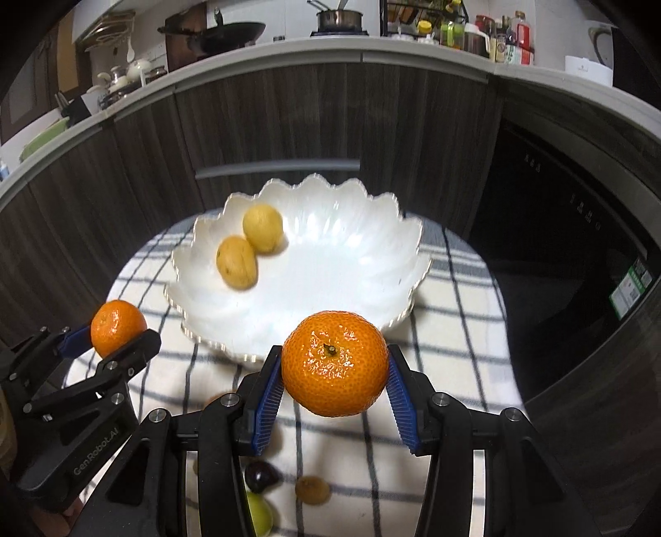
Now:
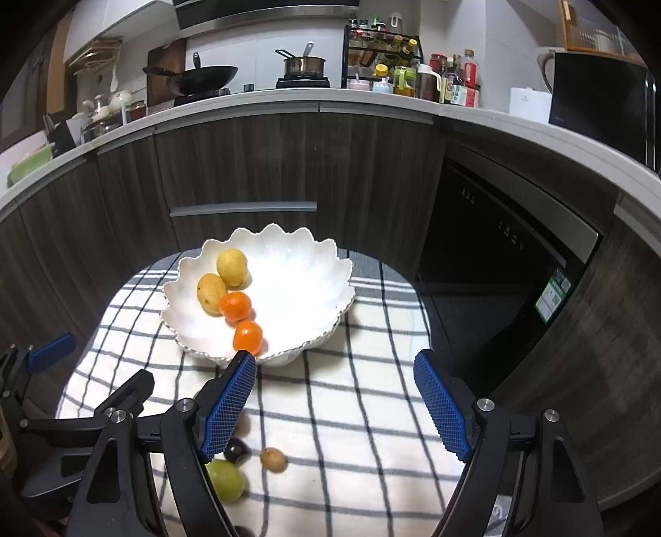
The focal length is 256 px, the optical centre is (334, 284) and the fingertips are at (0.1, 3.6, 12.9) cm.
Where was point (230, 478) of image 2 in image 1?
[256, 511]
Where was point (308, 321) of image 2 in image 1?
[362, 300]
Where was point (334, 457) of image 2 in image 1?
[393, 486]
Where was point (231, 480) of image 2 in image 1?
[257, 514]
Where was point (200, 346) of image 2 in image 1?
[216, 331]
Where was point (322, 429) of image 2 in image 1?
[378, 448]
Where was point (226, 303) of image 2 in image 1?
[254, 273]
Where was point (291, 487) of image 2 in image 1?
[333, 523]
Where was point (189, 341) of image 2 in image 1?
[201, 325]
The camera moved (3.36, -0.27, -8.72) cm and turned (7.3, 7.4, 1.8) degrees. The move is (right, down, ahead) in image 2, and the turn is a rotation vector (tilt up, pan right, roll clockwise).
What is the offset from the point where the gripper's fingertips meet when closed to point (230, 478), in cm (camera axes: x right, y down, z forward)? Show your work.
Same point in image 1: (256, 511)
Lens distortion: too large to triangulate
Estimated depth: about 16.8 cm
Right of the camera: about -9.5 cm
Down from the camera: about 17.7 cm
Offset = (right, down, depth) - fingertips = (-9.5, 17.7, 16.8) - (0.1, 3.6, 12.9) = (-9.6, 14.1, 3.9) cm
Between the fingers? no
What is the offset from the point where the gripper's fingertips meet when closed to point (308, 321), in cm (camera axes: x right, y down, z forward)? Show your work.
Same point in image 1: (362, 300)
Lens distortion: small
With the camera's turn undone = (362, 300) rotated by (-7.3, -7.4, -1.8) degrees = (330, 333)
Shift in x = 330 - 308 = 22 px
Pixels from centre = 330 - 334 = -4 px
Depth = (focal length * move right - pixels from centre * move ahead) / shift = (256 * 3.36 - (-4) * (-8.72)) / 22 = (860.16 - 34.88) / 22 = 825.28 / 22 = 37.5 cm
Right of the camera: about -3.8 cm
Down from the camera: about 5.6 cm
Offset = (right, down, depth) - fingertips = (-3.8, 5.6, 37.5) - (0.1, 3.6, 12.9) = (-3.9, 2.0, 24.6) cm
Between the fingers? no
